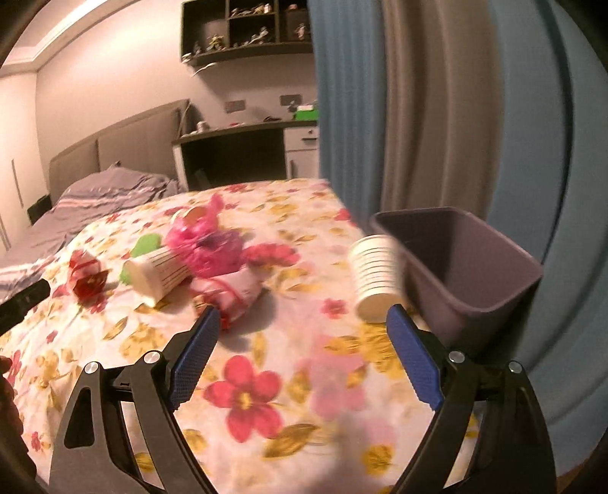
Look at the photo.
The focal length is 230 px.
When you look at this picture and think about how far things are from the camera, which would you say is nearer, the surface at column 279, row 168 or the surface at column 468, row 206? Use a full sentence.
Comparing the surface at column 279, row 168 with the surface at column 468, row 206, the nearer to the camera is the surface at column 468, row 206.
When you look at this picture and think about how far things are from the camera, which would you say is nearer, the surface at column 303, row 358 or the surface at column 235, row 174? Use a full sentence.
Comparing the surface at column 303, row 358 with the surface at column 235, row 174, the nearer to the camera is the surface at column 303, row 358.
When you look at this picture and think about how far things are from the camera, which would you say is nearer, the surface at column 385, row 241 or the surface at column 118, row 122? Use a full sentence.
Comparing the surface at column 385, row 241 with the surface at column 118, row 122, the nearer to the camera is the surface at column 385, row 241.
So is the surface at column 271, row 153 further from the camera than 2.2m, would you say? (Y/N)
N.
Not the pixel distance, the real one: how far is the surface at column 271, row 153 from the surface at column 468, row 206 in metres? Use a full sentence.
A string stretched from the surface at column 271, row 153 to the surface at column 468, row 206 would measure 1.29m.
